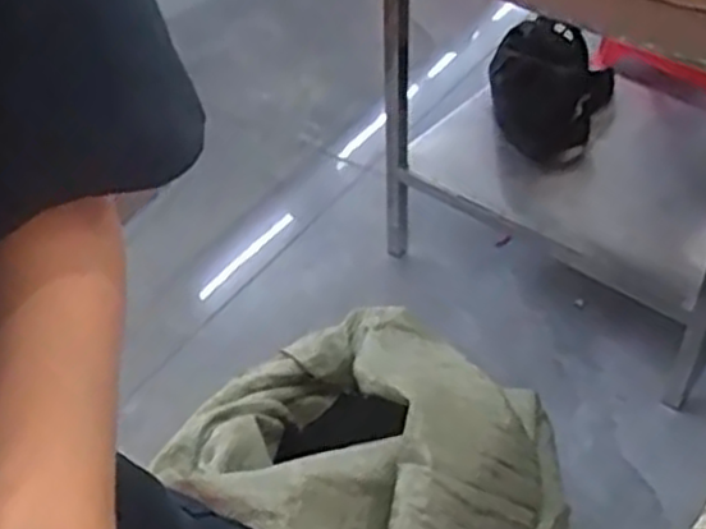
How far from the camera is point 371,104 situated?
1.754m

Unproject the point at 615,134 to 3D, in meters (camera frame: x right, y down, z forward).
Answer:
(0.390, -0.190, 1.421)

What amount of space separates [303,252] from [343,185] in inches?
6.15

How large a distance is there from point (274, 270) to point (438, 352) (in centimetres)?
61.4

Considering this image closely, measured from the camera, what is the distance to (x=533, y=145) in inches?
53.01

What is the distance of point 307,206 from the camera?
1.574 meters

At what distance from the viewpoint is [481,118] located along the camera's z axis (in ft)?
5.153

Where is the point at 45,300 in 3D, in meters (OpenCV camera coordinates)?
(-0.093, 0.011, 0.284)

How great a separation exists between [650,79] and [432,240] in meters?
0.428

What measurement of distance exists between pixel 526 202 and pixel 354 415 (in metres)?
0.492

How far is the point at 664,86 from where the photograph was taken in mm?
1493

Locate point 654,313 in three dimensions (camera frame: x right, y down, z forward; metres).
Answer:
(0.380, 0.064, 1.194)

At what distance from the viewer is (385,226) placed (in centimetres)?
150.1

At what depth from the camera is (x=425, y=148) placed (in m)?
1.669

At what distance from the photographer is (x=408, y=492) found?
2.367ft

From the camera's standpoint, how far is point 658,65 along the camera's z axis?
4.858 feet
